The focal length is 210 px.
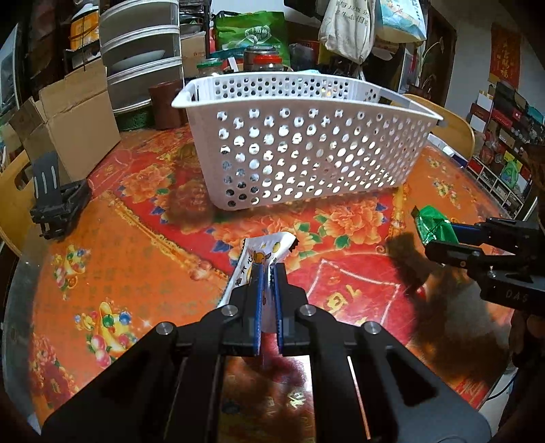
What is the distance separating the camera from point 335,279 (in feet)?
0.631

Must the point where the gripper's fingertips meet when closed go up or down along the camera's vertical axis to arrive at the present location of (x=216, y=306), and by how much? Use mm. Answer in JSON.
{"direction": "down", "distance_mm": 39}

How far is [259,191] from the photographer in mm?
230

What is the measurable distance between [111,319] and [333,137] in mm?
288

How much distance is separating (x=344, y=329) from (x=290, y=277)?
125mm

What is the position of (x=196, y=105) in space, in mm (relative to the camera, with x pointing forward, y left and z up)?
(139, 54, 85)

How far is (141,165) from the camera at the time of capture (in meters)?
0.352

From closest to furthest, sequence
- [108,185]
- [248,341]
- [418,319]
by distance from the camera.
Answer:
[248,341]
[418,319]
[108,185]

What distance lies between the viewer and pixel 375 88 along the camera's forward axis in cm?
32.1

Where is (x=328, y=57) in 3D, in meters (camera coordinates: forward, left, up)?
(1.051, -0.408, 1.055)

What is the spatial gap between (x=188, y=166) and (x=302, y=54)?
130.5 centimetres

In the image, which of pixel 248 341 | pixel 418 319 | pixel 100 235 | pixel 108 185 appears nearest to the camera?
pixel 248 341

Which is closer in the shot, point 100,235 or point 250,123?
point 250,123

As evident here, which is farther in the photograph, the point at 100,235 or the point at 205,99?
the point at 205,99

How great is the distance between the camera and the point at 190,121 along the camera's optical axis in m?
0.156

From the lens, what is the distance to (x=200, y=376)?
45 mm

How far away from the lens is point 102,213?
0.257 metres

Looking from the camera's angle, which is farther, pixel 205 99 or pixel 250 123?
pixel 205 99

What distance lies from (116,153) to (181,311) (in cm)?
44.3

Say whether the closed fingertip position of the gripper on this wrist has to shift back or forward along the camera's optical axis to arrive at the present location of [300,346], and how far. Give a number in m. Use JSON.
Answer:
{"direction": "back", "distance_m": 0.066}

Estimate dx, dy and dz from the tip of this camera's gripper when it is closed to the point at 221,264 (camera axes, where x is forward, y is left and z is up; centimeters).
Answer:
(7.6, 4.6, -1.4)

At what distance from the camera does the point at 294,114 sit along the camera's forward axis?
0.165m

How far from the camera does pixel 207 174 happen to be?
0.680 ft

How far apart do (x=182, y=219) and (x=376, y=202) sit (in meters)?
0.269

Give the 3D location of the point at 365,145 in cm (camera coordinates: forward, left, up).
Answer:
(20.1, -10.6, 7.7)

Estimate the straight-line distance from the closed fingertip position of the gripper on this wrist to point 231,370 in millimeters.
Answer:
92

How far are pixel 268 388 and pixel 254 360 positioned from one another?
2.8 centimetres
